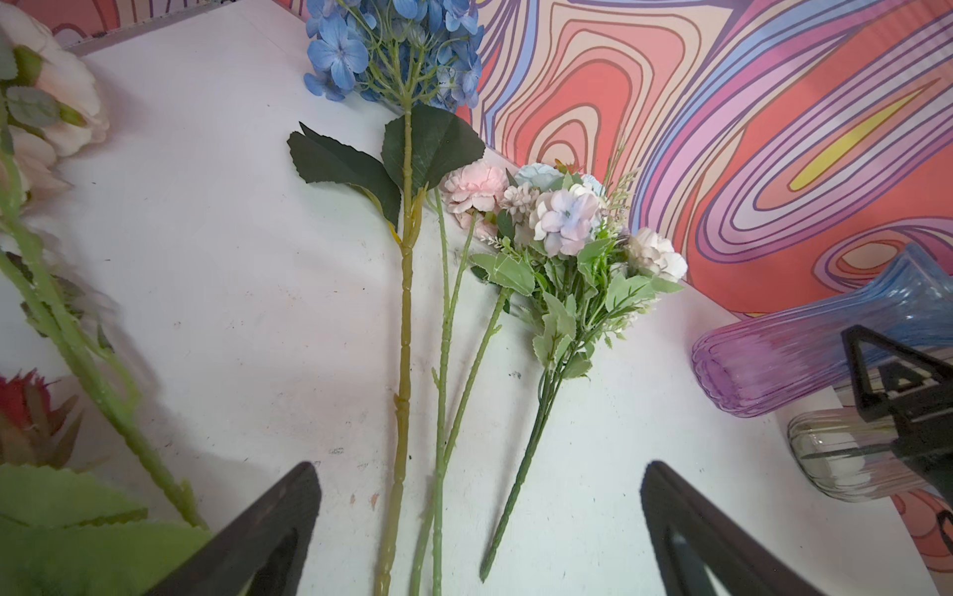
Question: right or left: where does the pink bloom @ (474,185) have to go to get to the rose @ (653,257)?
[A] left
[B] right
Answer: [B] right

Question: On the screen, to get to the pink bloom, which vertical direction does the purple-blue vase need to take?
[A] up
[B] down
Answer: [A] up

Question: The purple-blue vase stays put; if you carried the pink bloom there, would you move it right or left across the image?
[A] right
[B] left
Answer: [A] right

